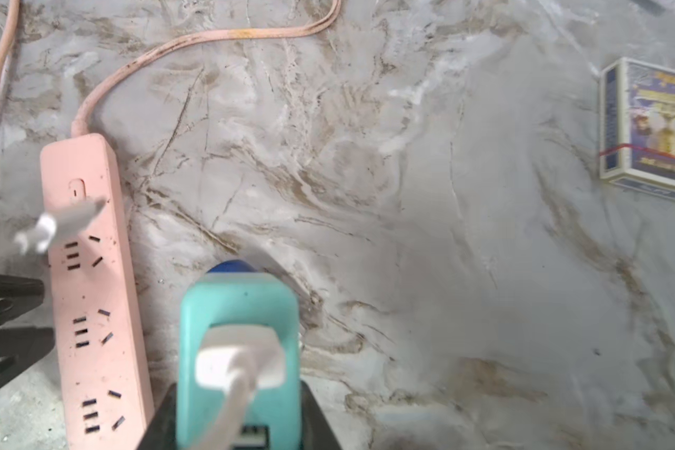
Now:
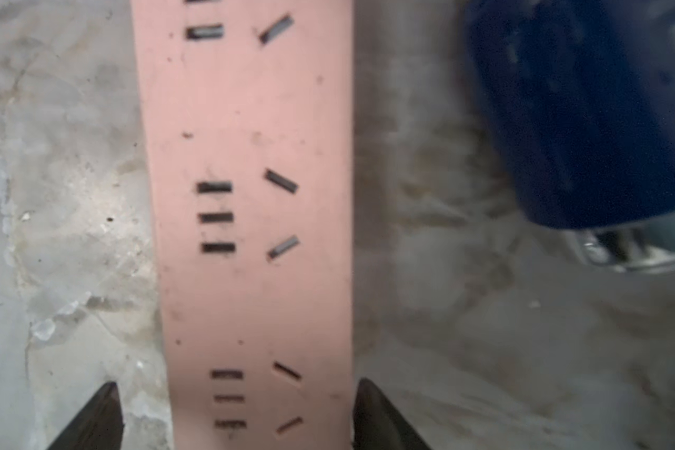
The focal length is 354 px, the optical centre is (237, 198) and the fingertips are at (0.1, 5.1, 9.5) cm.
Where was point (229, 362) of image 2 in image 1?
out of view
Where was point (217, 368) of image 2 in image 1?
out of view
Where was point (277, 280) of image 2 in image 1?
[117, 437]
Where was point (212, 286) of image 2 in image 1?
[91, 448]
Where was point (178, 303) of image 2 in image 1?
out of view
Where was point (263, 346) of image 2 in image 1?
out of view
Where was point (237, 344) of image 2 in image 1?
out of view
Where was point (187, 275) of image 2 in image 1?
[80, 445]
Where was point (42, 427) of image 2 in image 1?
out of view
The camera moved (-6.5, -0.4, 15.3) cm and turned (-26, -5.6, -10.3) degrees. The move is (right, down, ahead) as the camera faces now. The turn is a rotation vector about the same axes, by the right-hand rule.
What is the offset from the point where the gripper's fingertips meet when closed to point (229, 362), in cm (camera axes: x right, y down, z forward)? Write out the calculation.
In image 1: out of view, so can't triangulate
Estimated depth: about 8.0 cm
Right of the camera: about -0.2 cm
Down from the camera: about 3.4 cm
Offset = (right, down, depth) - fingertips = (-0.2, 3.4, 8.0) - (0.1, 5.1, 9.5) = (-0.3, -1.7, -1.5) cm
Between the fingers? no
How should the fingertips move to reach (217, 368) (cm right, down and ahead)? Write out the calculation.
In image 1: out of view, so can't triangulate
Estimated depth: about 8.0 cm
Right of the camera: about -0.5 cm
Down from the camera: about 3.6 cm
Offset = (right, down, depth) - fingertips = (-0.5, 3.6, 8.0) - (0.1, 5.1, 9.5) = (-0.6, -1.5, -1.5) cm
Between the fingers? no
